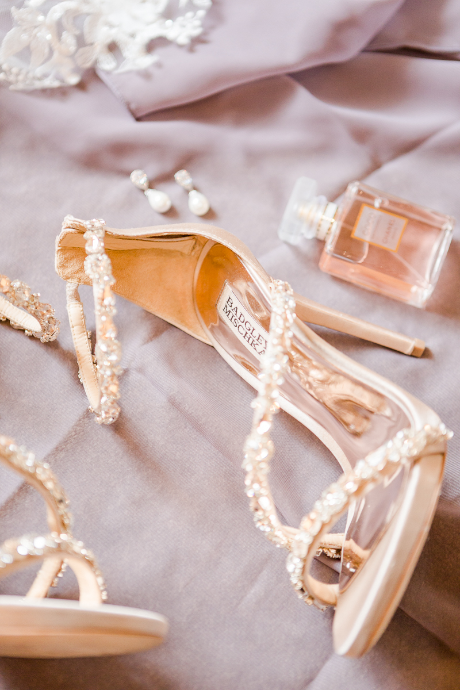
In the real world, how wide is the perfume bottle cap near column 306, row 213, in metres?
around 0.034 m
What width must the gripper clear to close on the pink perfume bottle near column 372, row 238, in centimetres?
around 5.0 cm
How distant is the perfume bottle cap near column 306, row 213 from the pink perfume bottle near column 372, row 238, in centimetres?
around 3.7 cm
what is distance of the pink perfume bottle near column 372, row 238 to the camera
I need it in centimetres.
around 30.5 cm
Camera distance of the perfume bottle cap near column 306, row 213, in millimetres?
around 312 mm
